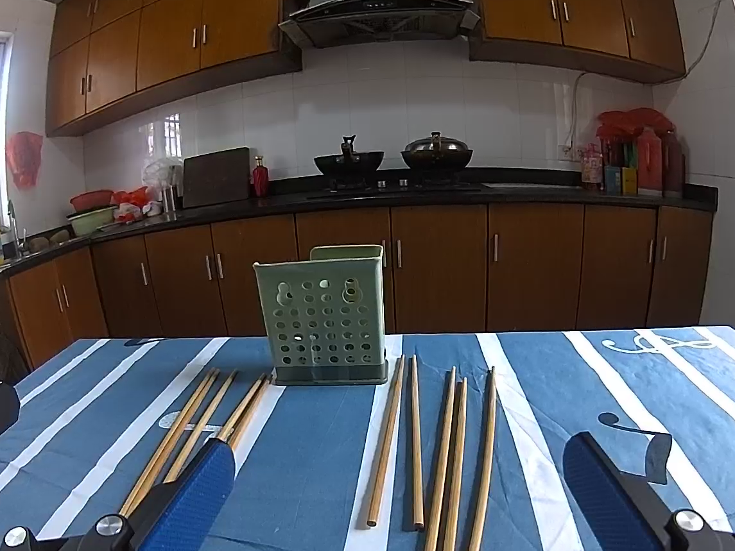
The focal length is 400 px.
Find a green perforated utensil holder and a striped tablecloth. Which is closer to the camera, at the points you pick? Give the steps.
Green perforated utensil holder: at (325, 317), depth: about 40.8 cm
Striped tablecloth: at (690, 423), depth: about 32.0 cm
Depths: 32.0 < 40.8
Answer: striped tablecloth
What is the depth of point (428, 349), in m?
0.514
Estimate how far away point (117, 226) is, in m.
1.713
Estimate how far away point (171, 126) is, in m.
1.839
